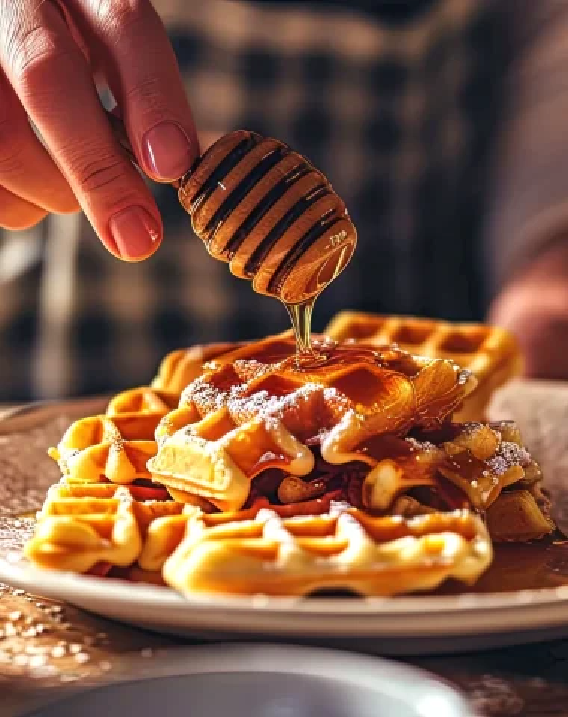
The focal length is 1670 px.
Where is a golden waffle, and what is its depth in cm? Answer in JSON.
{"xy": [328, 551], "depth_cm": 44.4}
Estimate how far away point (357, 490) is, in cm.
49.0
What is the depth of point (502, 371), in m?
0.690
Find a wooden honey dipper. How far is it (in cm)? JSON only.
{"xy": [268, 218], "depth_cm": 49.4}
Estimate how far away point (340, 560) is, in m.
0.437
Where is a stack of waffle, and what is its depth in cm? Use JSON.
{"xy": [301, 471], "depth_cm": 48.1}
